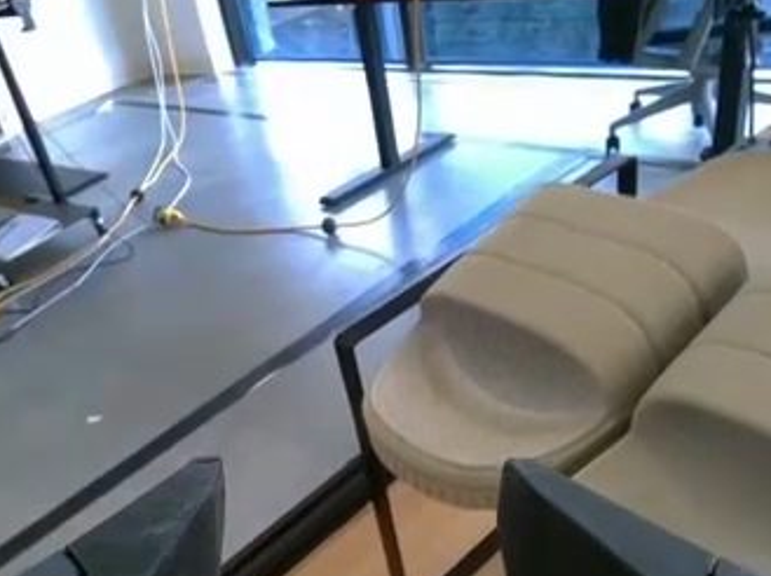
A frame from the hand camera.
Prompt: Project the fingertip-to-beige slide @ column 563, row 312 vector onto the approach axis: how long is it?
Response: Around 0.148 metres forward.

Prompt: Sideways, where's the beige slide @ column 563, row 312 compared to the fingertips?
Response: I'd say 0.078 metres right.

